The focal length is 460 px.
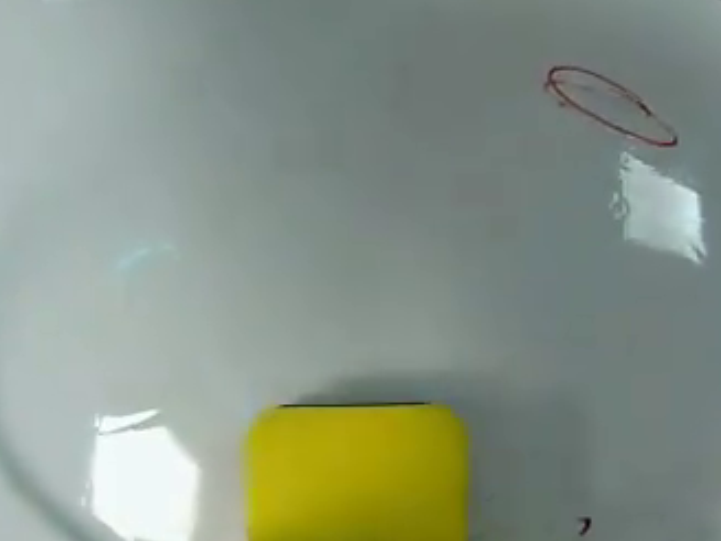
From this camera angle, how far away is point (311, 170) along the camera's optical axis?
141mm

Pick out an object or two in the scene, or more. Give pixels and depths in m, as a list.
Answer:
- yellow eraser (359, 482): 0.088 m

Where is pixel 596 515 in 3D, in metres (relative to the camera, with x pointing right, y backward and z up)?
(0.073, -0.112, -0.071)

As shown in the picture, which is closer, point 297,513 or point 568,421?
point 297,513

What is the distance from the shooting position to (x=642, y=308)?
12.9cm

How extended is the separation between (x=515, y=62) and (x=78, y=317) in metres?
0.17

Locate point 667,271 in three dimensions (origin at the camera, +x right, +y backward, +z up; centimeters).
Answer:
(10.3, -13.3, 0.4)

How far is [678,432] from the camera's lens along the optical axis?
11.8 centimetres

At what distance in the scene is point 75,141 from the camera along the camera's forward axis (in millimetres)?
148

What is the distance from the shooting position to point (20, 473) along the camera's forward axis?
0.12 meters

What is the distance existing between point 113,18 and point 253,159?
4.55 inches

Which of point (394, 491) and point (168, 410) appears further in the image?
point (168, 410)

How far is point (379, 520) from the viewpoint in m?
0.09

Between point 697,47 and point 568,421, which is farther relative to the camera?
point 697,47

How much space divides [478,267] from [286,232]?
0.186 ft

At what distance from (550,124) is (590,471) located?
0.11 meters

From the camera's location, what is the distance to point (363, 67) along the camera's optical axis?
15.3cm

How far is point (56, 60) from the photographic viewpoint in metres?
0.16
